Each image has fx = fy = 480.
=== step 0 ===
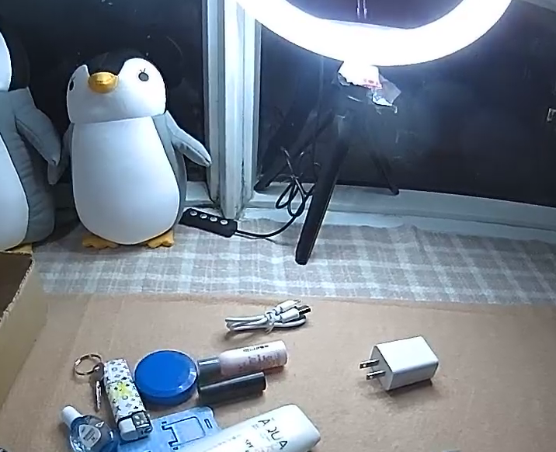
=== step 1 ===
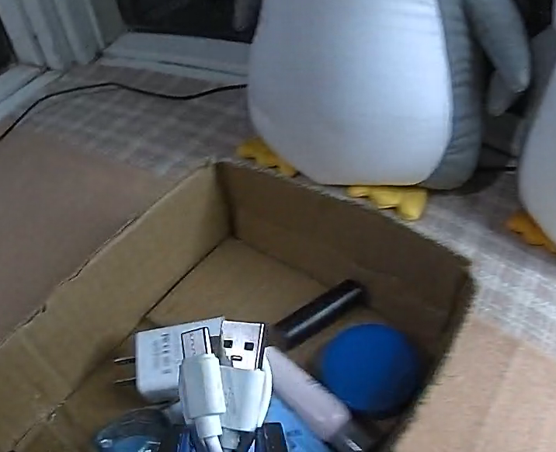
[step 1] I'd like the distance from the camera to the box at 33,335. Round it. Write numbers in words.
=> Twenty-one centimetres
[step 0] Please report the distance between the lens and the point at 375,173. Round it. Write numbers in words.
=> Sixty-three centimetres
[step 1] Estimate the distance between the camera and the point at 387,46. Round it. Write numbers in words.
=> Twenty-seven centimetres
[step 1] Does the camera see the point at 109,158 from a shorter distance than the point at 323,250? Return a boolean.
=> False
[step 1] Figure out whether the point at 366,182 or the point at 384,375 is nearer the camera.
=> The point at 384,375
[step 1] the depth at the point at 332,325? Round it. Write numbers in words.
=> Twenty-six centimetres
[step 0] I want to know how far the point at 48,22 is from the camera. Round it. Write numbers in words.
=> Forty-nine centimetres
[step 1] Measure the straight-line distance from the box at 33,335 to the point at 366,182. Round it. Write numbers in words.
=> Twenty-three centimetres
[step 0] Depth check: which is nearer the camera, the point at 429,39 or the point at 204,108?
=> The point at 429,39
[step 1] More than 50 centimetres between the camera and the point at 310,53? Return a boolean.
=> False
